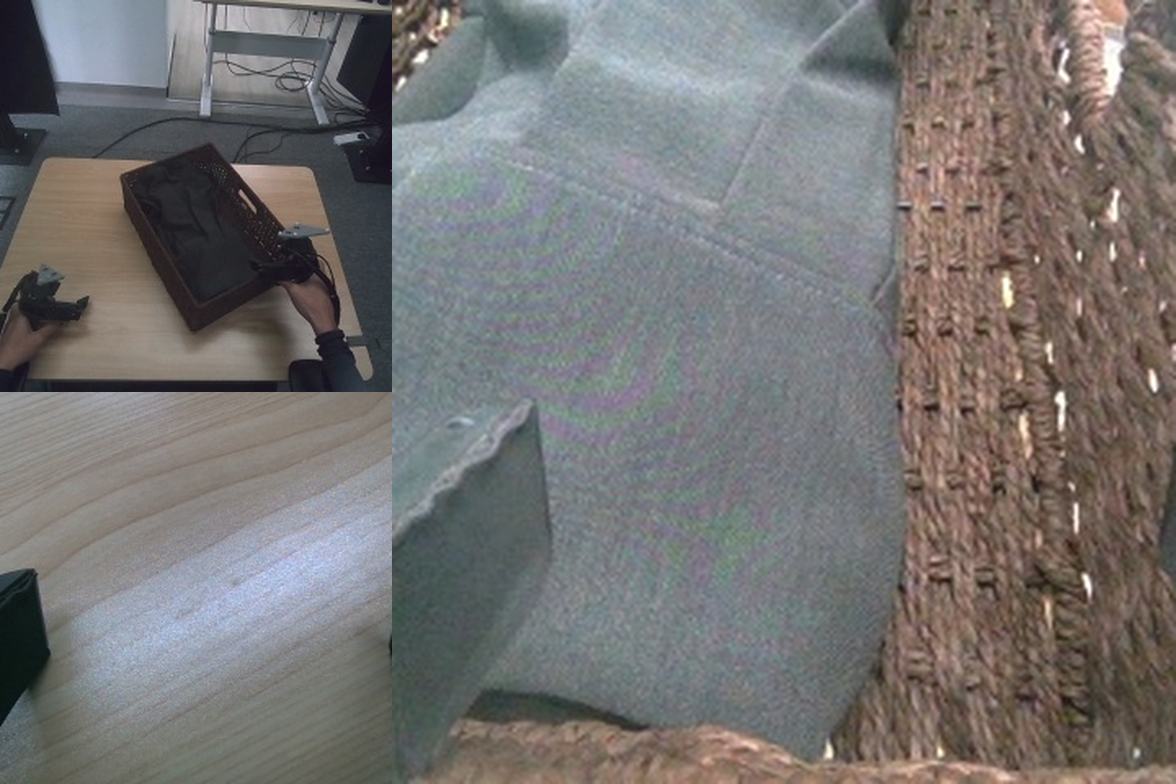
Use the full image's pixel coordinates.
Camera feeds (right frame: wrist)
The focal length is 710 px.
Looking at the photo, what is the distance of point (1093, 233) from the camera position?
0.21m

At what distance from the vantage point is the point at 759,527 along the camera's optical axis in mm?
181

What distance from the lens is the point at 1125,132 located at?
197 mm

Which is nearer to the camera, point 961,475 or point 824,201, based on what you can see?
point 961,475

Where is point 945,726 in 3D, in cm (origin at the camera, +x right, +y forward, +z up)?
(3.9, 16.9, -8.0)

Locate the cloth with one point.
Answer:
(641, 377)

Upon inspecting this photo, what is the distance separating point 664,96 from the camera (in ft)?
0.75

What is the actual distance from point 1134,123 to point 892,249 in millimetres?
82

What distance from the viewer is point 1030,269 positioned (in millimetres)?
236

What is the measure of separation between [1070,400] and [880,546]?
0.07 metres

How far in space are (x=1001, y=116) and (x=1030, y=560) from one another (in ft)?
0.58

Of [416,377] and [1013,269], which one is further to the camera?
[1013,269]

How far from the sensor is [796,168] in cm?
24.2

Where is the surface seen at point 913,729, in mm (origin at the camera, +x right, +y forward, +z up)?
(31, 169, -81)

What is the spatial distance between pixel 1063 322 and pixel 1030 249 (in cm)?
3.8

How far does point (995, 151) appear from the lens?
10.49 inches

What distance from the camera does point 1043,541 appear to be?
0.19 meters

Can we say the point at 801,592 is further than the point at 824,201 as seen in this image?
No
